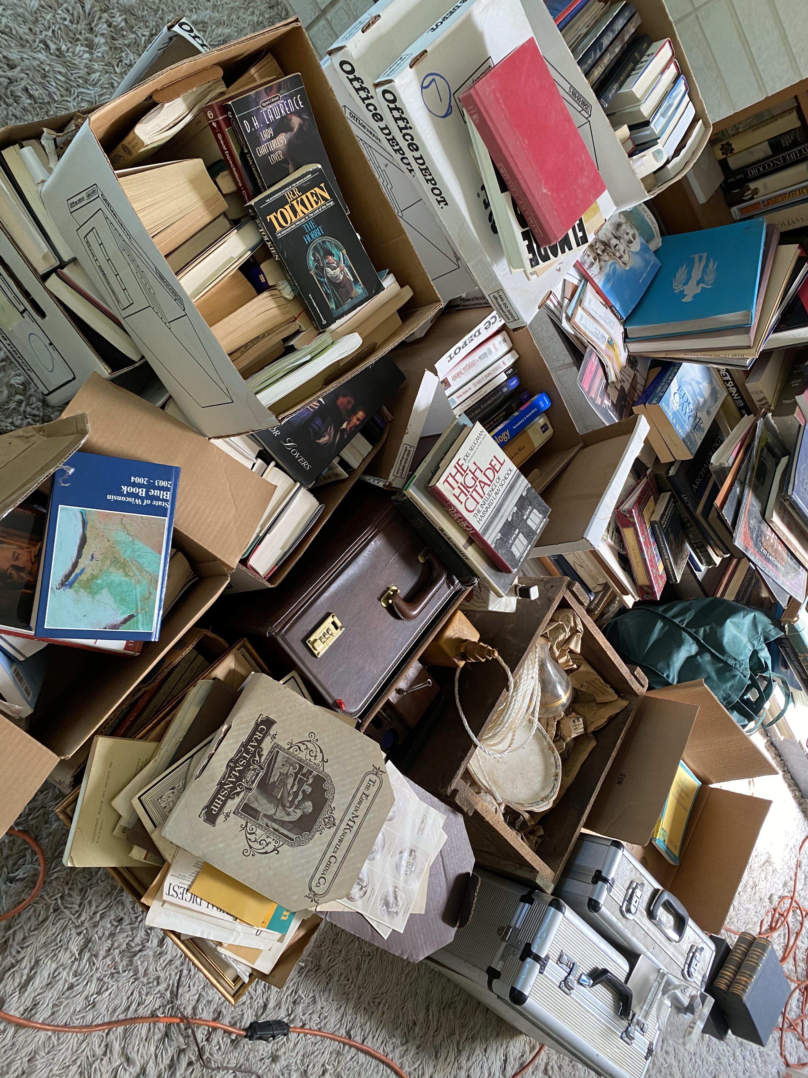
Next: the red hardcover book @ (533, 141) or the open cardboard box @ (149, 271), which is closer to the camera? The open cardboard box
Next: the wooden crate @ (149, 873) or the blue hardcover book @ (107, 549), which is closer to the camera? The blue hardcover book
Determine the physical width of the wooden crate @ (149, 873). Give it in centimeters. 30.7 cm
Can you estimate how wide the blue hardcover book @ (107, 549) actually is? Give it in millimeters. 140 mm
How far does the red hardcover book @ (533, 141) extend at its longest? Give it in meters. 0.242 m
